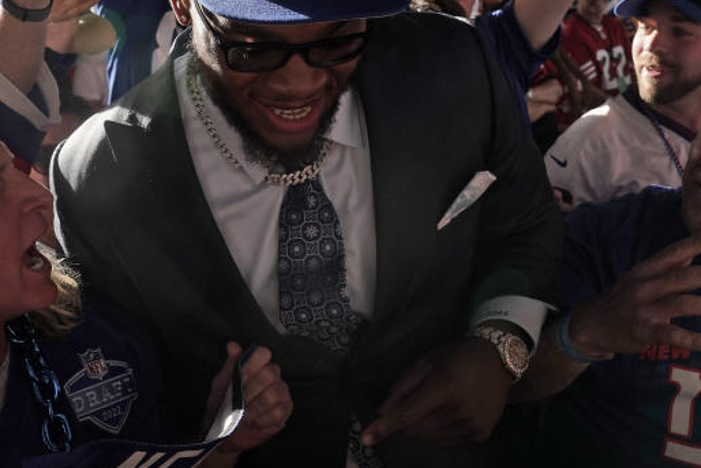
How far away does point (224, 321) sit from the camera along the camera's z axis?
155cm

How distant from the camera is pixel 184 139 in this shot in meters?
1.52

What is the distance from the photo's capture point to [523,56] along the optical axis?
2719mm

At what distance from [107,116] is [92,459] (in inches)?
25.7

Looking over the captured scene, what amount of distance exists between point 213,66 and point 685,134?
1.72 meters

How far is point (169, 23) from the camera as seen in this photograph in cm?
307

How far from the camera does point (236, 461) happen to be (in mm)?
1771

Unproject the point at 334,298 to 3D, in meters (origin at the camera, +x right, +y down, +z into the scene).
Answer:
(-0.03, 0.12, 1.62)

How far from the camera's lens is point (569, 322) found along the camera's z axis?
179 centimetres

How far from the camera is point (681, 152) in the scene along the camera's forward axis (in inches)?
101

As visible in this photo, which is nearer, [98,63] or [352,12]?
[352,12]

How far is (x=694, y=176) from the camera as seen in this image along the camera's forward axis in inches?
77.9

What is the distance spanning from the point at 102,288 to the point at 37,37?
0.65 meters

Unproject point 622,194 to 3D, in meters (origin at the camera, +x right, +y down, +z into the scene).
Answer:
(0.79, -0.12, 2.46)

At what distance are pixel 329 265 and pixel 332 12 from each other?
0.52 m

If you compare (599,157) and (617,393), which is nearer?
(617,393)

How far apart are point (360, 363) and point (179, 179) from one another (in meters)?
0.49

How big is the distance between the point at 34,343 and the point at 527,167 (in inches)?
41.0

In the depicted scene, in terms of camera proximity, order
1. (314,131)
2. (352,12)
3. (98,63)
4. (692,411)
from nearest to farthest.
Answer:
(352,12)
(314,131)
(692,411)
(98,63)

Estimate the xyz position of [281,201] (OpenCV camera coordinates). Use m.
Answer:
(-0.14, -0.06, 1.60)

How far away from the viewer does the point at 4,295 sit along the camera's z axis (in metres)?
1.38

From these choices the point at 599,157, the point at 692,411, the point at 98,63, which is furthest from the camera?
the point at 98,63

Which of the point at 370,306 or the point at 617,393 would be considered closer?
the point at 370,306
